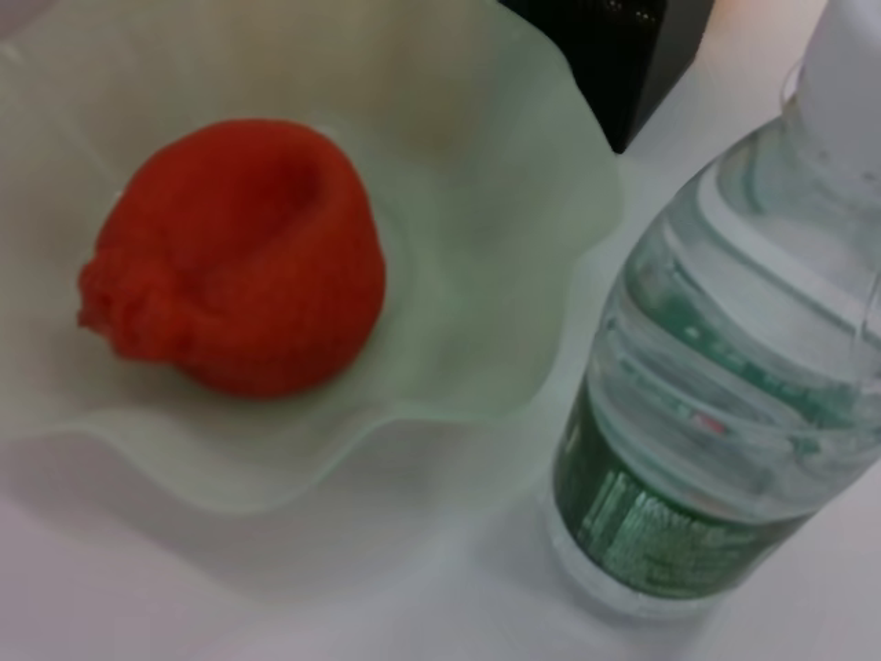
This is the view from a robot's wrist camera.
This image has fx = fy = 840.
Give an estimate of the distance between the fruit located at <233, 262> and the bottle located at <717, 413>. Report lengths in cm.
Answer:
15 centimeters
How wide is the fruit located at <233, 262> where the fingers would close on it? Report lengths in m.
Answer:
0.08 meters
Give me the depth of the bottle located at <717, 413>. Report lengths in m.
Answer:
0.15 meters
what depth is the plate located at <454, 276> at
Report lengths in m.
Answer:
0.30 meters
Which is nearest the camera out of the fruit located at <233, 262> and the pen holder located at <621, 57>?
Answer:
the fruit
